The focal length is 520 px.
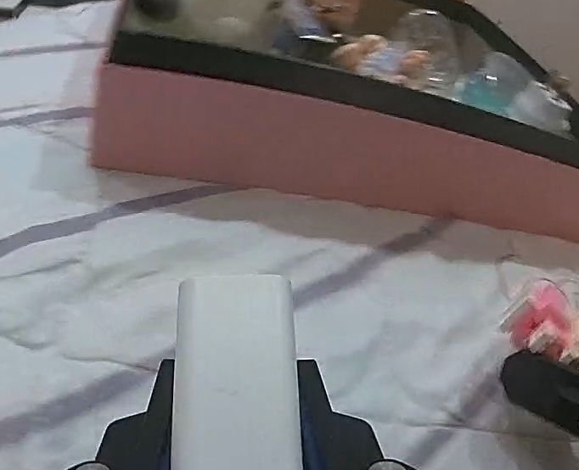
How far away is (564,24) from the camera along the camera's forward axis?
139.7 centimetres

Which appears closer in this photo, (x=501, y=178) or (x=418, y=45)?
(x=501, y=178)

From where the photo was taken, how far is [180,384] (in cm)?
9.2

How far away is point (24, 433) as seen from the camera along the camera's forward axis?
107 mm

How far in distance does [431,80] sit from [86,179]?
17.3 cm

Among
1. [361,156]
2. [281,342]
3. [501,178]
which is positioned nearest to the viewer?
[281,342]

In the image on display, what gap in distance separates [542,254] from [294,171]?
13.7 centimetres

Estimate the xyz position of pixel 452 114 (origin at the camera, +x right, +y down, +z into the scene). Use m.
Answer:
(0.067, -0.048, 0.201)

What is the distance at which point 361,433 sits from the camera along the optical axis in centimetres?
9.0

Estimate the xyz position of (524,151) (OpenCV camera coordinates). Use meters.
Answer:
(0.107, -0.038, 0.219)

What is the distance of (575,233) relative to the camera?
26.5cm

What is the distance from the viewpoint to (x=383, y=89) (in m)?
0.19

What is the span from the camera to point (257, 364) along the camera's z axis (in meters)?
0.10

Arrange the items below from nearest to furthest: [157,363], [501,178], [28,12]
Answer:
[157,363]
[501,178]
[28,12]

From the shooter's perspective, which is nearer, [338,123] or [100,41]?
[338,123]

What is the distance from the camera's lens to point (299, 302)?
0.556ft

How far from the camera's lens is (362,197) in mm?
220

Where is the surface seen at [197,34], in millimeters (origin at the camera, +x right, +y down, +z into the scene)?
(-32, -73, 177)

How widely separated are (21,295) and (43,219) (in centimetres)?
3.3

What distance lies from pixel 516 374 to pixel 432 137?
0.10 meters

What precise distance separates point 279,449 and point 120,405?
56mm

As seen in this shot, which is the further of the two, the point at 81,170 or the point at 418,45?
the point at 418,45

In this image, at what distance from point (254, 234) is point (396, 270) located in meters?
0.06
